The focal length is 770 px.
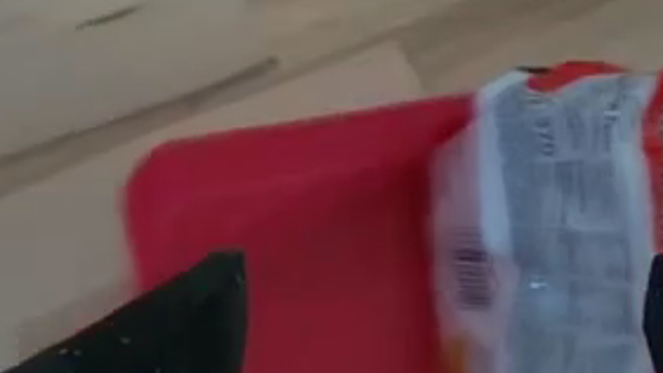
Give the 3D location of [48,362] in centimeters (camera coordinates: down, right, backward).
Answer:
(1.6, -2.6, -7.4)

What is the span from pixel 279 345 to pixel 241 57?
110mm

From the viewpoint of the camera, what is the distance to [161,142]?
28.6 centimetres

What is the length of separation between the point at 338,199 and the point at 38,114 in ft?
0.37

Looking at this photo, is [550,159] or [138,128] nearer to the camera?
[550,159]

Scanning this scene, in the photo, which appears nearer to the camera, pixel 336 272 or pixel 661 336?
pixel 661 336

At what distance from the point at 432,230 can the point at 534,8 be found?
0.374 feet

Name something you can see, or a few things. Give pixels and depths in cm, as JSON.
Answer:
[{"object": "red tray", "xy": [296, 256], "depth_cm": 29.2}]

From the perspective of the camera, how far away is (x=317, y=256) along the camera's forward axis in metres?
0.29

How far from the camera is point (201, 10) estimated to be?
0.976 ft

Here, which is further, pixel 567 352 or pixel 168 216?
pixel 168 216

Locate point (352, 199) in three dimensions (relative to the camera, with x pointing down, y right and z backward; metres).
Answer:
(0.005, 0.009, -0.301)

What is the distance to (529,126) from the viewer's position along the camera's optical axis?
22.7cm

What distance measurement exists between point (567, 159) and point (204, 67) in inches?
5.74

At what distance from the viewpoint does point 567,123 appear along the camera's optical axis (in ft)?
0.70

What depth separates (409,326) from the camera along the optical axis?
298 millimetres

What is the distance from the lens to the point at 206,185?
0.29 metres

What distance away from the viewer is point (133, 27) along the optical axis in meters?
0.29
